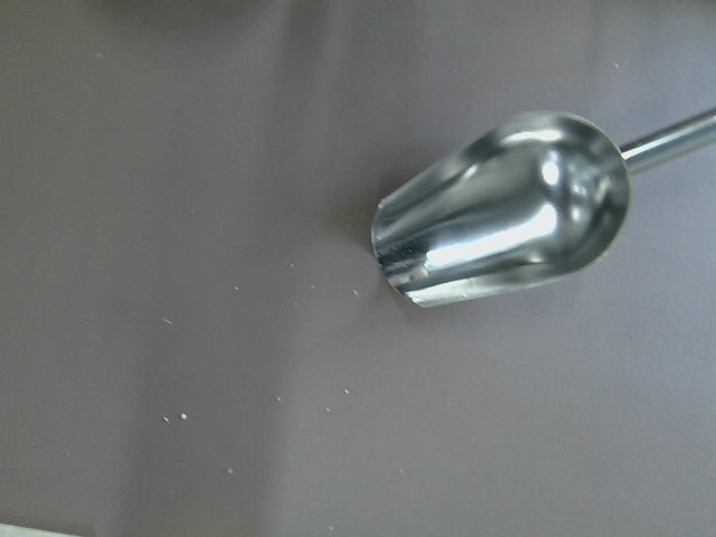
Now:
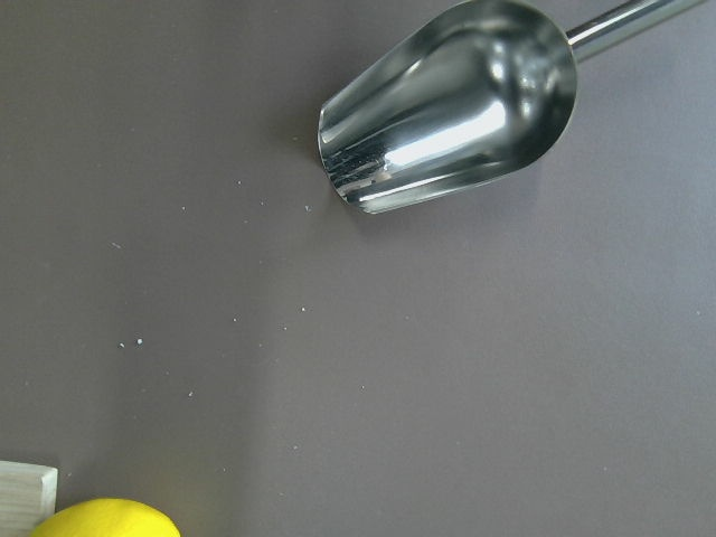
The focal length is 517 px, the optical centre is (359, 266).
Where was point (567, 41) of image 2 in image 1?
[621, 155]
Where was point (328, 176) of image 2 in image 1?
[379, 264]
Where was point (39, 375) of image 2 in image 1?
[82, 445]
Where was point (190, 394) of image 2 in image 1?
[230, 472]
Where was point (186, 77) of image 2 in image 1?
[248, 162]
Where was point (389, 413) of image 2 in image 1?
[426, 501]
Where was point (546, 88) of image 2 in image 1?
[597, 197]
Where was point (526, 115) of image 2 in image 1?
[576, 220]
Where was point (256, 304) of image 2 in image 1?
[301, 386]
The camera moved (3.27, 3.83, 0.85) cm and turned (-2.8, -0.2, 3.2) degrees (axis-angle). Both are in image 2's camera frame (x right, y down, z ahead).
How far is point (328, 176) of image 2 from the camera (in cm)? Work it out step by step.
In image 1: (379, 264)
Lens distortion: small
Without the rotation = (379, 264) rotated by (2.8, 0.2, -3.2) degrees = (380, 238)
Parallax in y = 238 - 176 = 62 px
Pixels from centre = 238 - 266 = -28 px
Depth = (focal length · move down - pixels from centre · move ahead) / parallax = (517 · 3.83 - (-28) · 0.85) / 62 = (1980.11 - (-23.8)) / 62 = 2003.91 / 62 = 32.3 cm
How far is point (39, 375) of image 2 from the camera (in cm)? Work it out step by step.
In image 1: (82, 445)
Lens distortion: small
Without the rotation = (82, 445) rotated by (2.8, 0.2, -3.2) degrees = (98, 432)
Parallax in x = 98 - 39 = 59 px
Pixels from centre = 98 - 359 = -261 px
Depth = (focal length · move right - pixels from centre · move ahead) / parallax = (517 · 3.27 - (-261) · 0.85) / 59 = (1690.59 - (-221.85)) / 59 = 1912.44 / 59 = 32.4 cm
